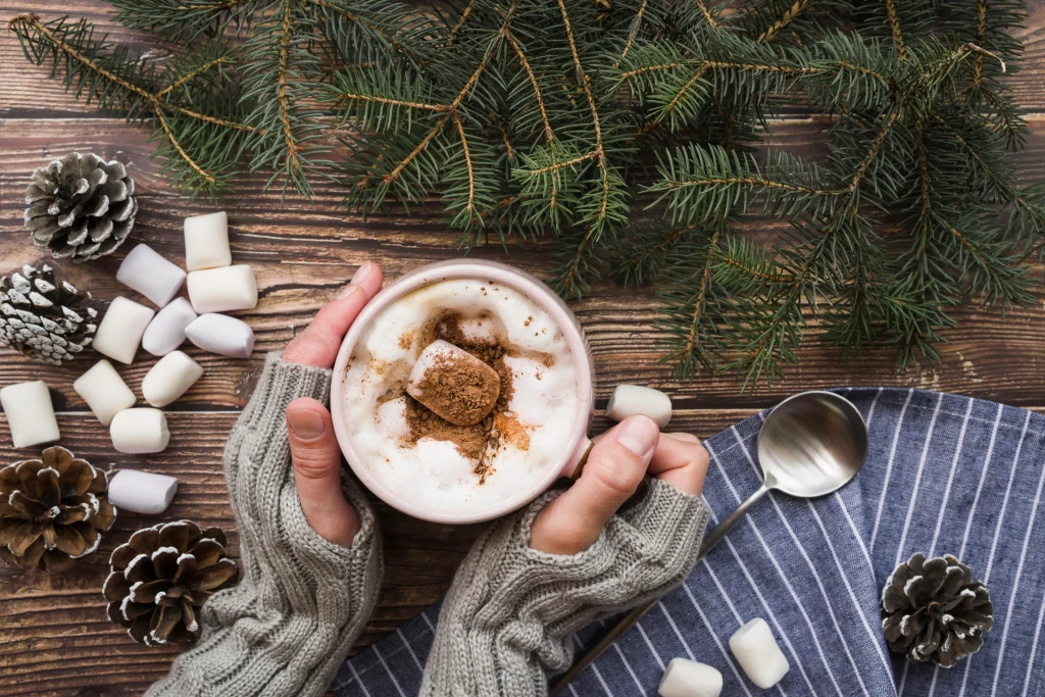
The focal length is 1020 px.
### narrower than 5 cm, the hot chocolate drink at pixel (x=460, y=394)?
no

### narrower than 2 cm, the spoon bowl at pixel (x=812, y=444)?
no

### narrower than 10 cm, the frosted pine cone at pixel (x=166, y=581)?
yes

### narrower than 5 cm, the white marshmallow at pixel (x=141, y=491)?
yes

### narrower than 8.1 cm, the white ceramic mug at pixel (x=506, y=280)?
no

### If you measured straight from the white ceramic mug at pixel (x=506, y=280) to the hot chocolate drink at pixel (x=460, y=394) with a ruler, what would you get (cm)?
4.8 cm

